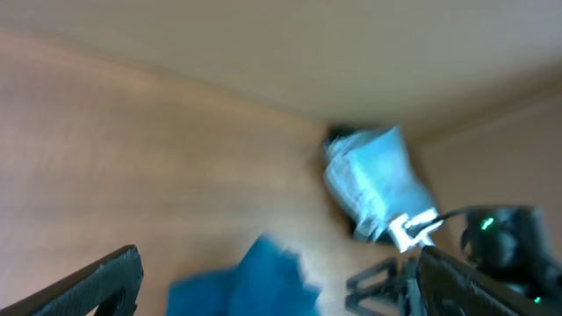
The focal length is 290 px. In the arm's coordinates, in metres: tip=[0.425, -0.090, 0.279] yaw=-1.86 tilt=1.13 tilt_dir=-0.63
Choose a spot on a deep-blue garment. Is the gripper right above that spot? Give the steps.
Deep-blue garment: at (260, 289)
Spot straight below the gripper: (114, 310)
Gap right in the image: about 0.134 m
Gap up in the image: about 0.026 m
Image right, in the arm's axes = (cos(yaw), sin(yaw)) = (cos(-1.86), sin(-1.86)) = (-0.285, -0.958)
Image up, in the arm's axes = (-sin(yaw), cos(yaw)) = (0.958, -0.285)
Move = gap right * image right + gap up * image up = 0.134 * (-0.285, -0.958) + 0.026 * (0.958, -0.285) = (-0.013, -0.136) m
Goal = tip + move = (0.425, -0.090) + (-0.013, -0.136) = (0.412, -0.226) m
Distance to move = sqrt((-0.013)^2 + (-0.136)^2) = 0.137 m
Lined up (within 0.02 m)? 0.137 >= 0.02, so no
